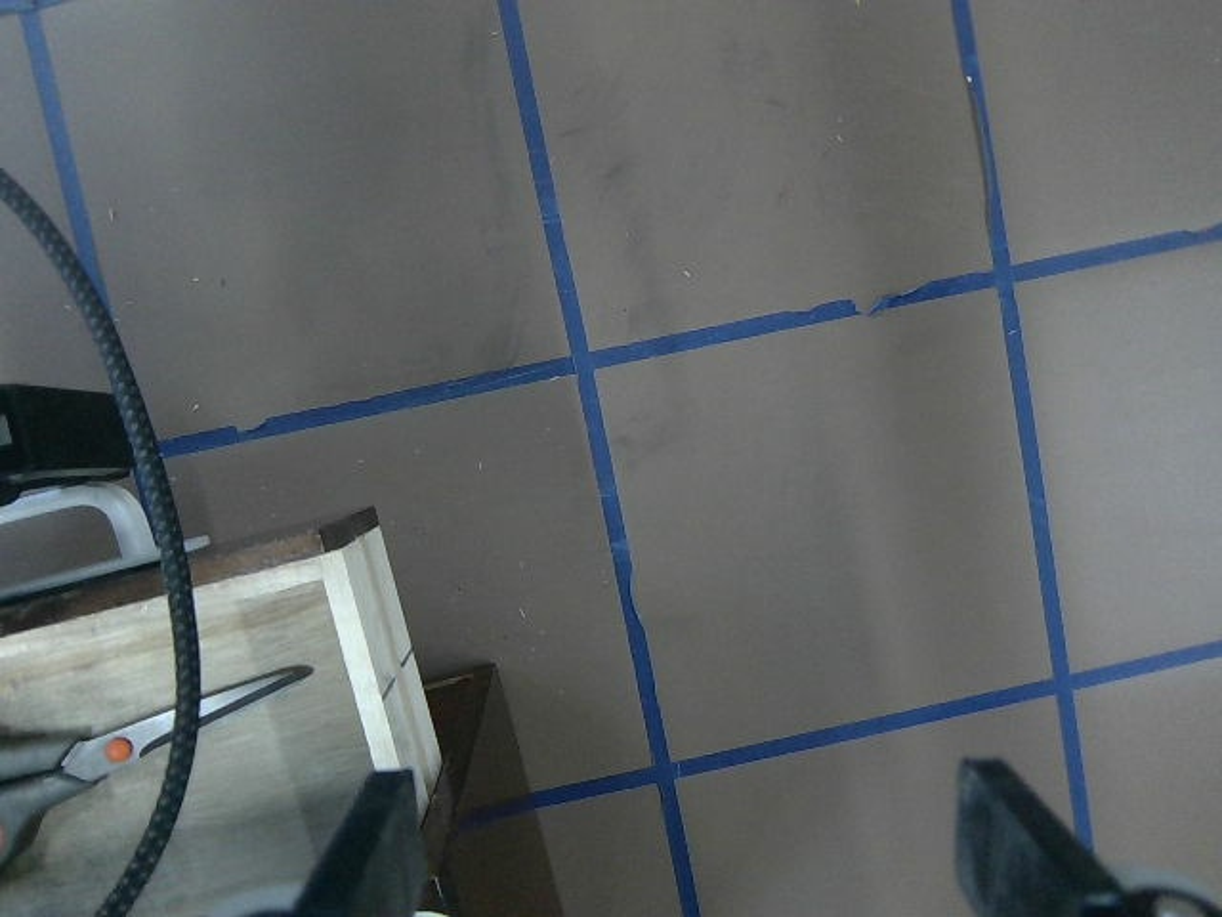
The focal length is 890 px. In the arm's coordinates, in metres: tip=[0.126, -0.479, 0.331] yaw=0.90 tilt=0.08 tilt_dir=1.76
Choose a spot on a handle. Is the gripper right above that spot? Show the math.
Handle: pixel (27, 797)
Where the gripper would land: (611, 540)
Offset right in the picture ≈ -0.237 m
Offset up in the picture ≈ -0.076 m
Picture right, in the arm's axes = (cos(yaw), sin(yaw)) = (cos(0.90), sin(0.90)) = (0.622, 0.783)
Picture up, in the arm's axes = (-sin(yaw), cos(yaw)) = (-0.783, 0.622)
Move = offset right · picture right + offset up · picture up = -0.237 · (0.622, 0.783) + (-0.076) · (-0.783, 0.622) = (-0.088, -0.233) m
New position = tip + move = (0.126, -0.479) + (-0.088, -0.233) = (0.038, -0.712) m
Distance to move = √((-0.088)² + (-0.233)²) = 0.249 m
Lined up (within 0.02 m)? 0.249 ≥ 0.02, so no
